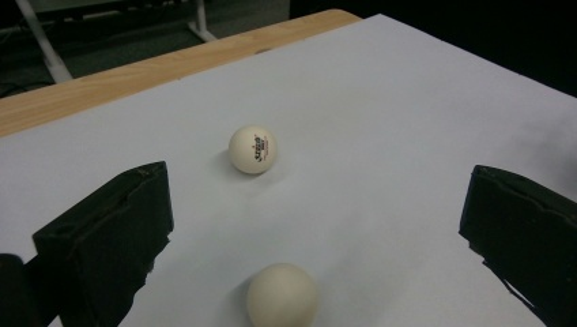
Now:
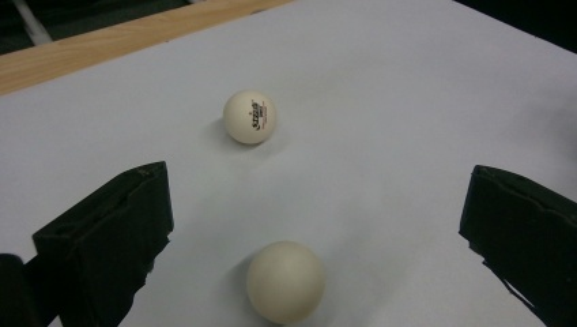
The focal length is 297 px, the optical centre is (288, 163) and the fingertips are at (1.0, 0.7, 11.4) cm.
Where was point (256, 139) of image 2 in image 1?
[258, 169]
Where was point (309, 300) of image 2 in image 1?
[303, 316]
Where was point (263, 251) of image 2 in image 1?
[262, 272]
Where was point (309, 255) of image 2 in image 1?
[304, 275]
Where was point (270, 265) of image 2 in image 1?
[268, 283]
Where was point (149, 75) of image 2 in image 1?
[161, 110]
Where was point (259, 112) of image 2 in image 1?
[261, 145]
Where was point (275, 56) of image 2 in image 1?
[277, 93]
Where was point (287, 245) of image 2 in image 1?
[284, 266]
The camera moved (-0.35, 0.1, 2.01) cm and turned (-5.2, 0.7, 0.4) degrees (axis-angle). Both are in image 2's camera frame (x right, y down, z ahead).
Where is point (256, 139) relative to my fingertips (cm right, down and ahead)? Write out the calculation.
Same point in image 1: (258, 169)
Lens distortion: small
Corrected for the turn = (258, 169) rotated by (5.2, -0.7, -0.4) degrees = (254, 142)
Parallax in y = 142 - 139 = 3 px, too small to triangulate
Depth ~ 21.7 cm
Right of the camera = (x - centre x) * depth / focal length = (256 - 288) * 21.7 / 297 = -2.3 cm
Down from the camera = (y - centre y) * depth / focal length = (139 - 163) * 21.7 / 297 = -1.8 cm
Offset = (right, down, depth) - fingertips = (-2.3, -1.8, 21.7) - (1.0, 0.7, 11.4) = (-3.3, -2.5, 10.3) cm
Between the fingers? no
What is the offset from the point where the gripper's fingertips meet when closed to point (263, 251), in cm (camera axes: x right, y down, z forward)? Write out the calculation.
Same point in image 1: (262, 272)
Lens distortion: small
Corrected for the turn = (262, 272) rotated by (5.2, -0.7, -0.4) degrees = (260, 243)
Parallax in y = 243 - 251 = -8 px, too small to triangulate
Depth ~ 15.0 cm
Right of the camera = (x - centre x) * depth / focal length = (263 - 288) * 15.0 / 297 = -1.3 cm
Down from the camera = (y - centre y) * depth / focal length = (251 - 163) * 15.0 / 297 = 4.4 cm
Offset = (right, down, depth) - fingertips = (-1.3, 4.4, 15.0) - (1.0, 0.7, 11.4) = (-2.3, 3.7, 3.6) cm
Between the fingers? no
